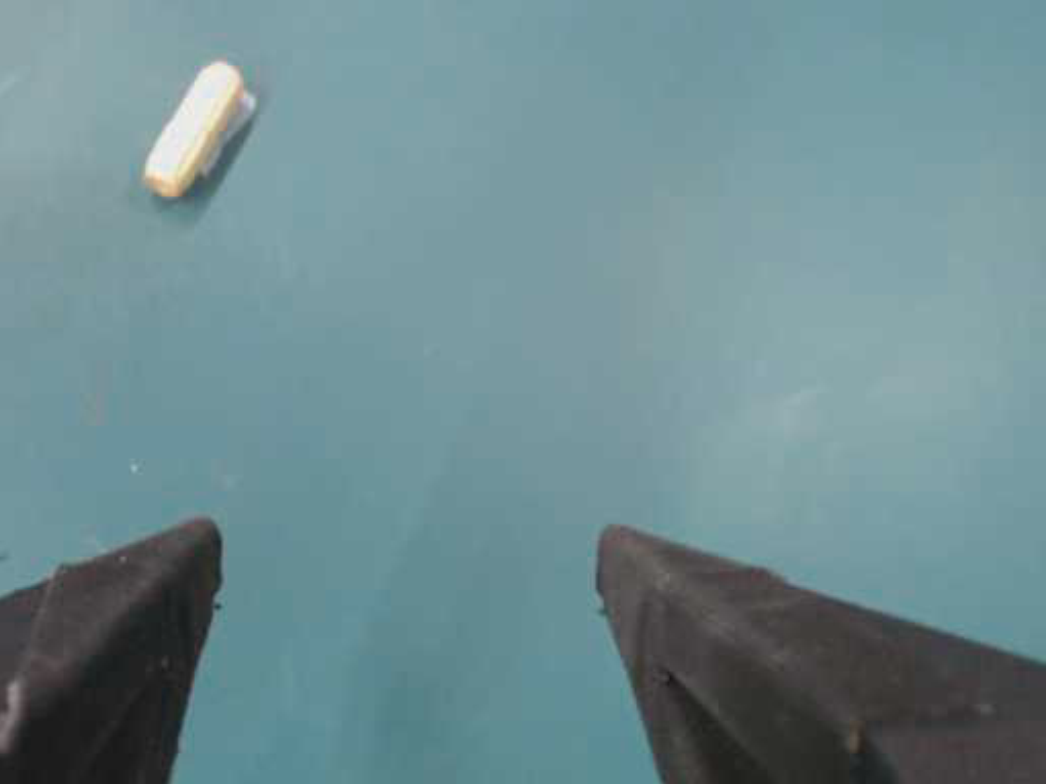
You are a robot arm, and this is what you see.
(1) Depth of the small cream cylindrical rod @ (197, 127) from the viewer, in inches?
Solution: Maybe 8.5 inches.
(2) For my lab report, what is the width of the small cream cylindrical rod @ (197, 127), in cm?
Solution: Around 1.0 centimeters across.
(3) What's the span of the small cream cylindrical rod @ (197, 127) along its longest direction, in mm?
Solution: 25 millimeters.
